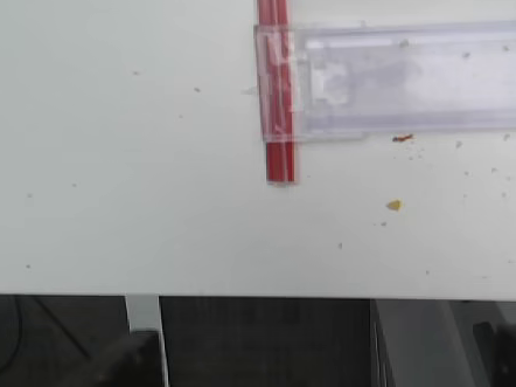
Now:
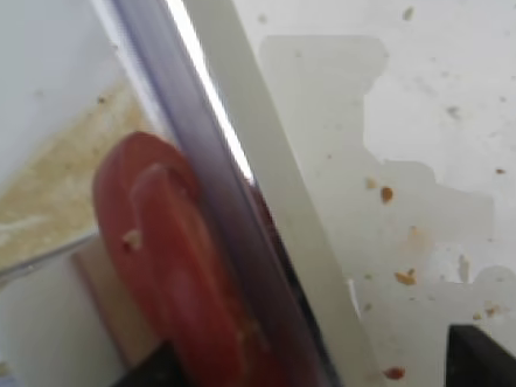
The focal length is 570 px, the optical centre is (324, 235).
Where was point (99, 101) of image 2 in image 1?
out of view
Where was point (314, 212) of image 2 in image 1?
out of view
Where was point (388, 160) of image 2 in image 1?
out of view
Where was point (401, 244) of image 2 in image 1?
out of view
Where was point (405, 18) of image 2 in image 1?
out of view
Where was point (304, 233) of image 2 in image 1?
out of view
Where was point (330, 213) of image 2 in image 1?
out of view
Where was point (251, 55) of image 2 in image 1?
out of view
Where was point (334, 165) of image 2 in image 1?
out of view
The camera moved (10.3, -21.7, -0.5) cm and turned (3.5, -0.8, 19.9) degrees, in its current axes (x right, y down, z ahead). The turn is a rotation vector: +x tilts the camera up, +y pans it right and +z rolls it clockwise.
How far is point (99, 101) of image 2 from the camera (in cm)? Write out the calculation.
Match in image 1: out of view, so can't triangulate
Estimated depth: about 15.1 cm
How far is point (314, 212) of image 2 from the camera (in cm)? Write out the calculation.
Match in image 1: out of view, so can't triangulate
Estimated depth: about 15.8 cm
